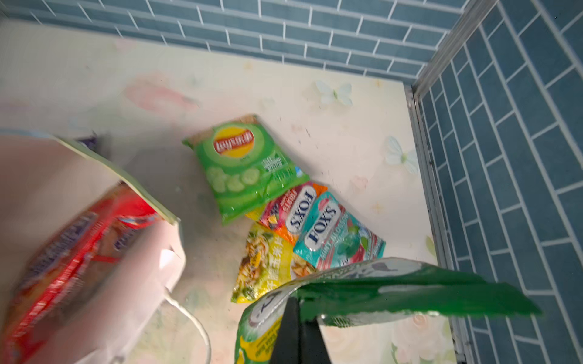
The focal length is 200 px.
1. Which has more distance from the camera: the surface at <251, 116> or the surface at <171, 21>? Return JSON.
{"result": "surface at <171, 21>"}
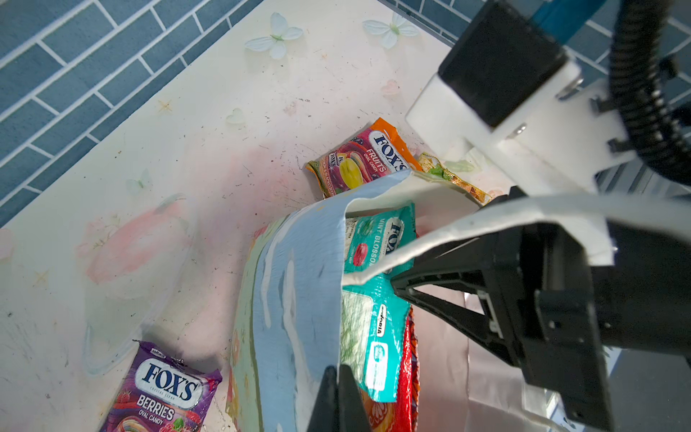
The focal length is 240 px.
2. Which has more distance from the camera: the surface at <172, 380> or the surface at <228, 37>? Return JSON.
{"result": "surface at <228, 37>"}
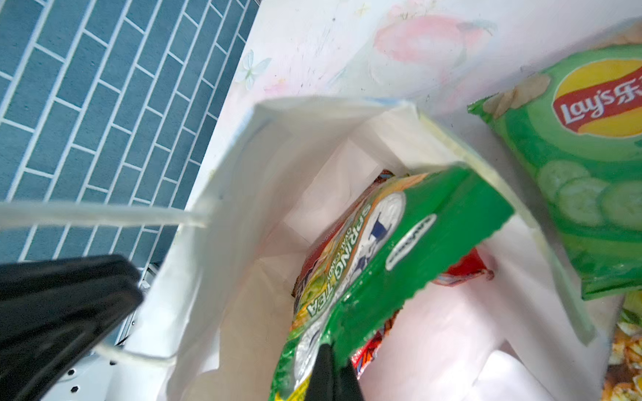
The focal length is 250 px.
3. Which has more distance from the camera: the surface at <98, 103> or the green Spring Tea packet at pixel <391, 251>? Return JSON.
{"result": "surface at <98, 103>"}
